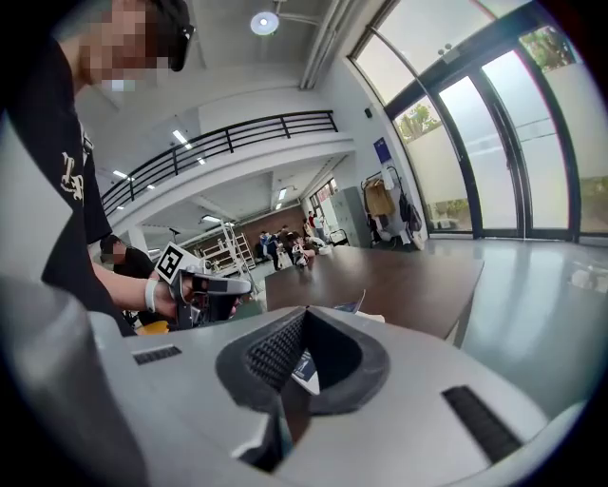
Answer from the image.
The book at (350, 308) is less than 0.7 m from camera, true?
Yep.
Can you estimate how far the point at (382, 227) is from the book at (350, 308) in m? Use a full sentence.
The vector from the book at (350, 308) to the point at (382, 227) has a length of 2.86 m.
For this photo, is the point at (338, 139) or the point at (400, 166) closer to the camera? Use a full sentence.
In this photo, of the point at (338, 139) and the point at (400, 166), the one closer to the camera is the point at (400, 166).
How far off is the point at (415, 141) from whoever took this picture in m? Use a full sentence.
As far as I can tell, the point at (415, 141) is 1.94 m from the camera.
